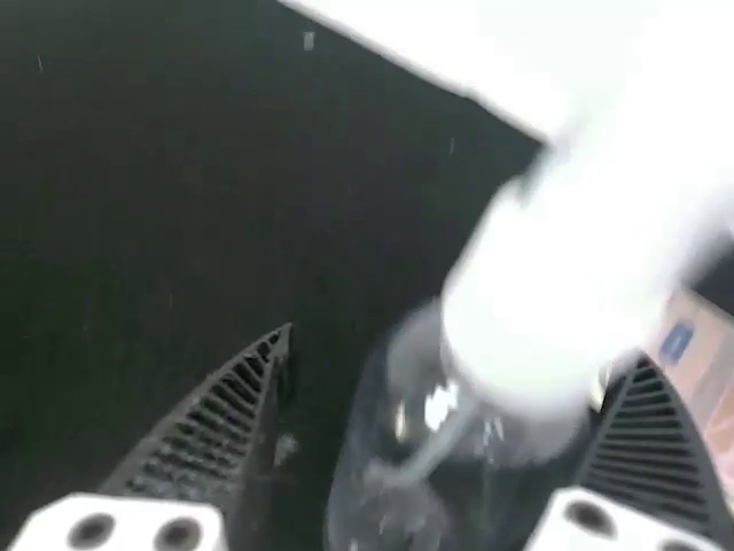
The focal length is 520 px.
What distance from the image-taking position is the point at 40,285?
0.196 m

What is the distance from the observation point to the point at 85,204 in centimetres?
22.5

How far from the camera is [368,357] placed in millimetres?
189

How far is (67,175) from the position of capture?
0.234 m

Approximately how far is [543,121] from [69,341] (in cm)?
25.5

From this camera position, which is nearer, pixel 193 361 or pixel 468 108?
pixel 193 361

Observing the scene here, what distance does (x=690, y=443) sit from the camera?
87 mm

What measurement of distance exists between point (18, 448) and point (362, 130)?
0.658 feet

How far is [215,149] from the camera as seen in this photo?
253mm

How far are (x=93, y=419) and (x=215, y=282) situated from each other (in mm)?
65

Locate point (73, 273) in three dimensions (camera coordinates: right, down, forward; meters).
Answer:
(-0.110, 0.001, 0.201)

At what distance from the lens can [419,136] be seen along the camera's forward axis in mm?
276

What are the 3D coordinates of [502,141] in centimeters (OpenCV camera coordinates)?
(7.7, -6.9, 28.0)

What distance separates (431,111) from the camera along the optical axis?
0.947 ft

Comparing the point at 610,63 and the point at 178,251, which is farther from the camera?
the point at 610,63

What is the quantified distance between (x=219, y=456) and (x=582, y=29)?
0.943 feet

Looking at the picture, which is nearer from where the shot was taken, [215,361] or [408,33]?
[215,361]

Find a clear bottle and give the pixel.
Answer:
[436, 460]
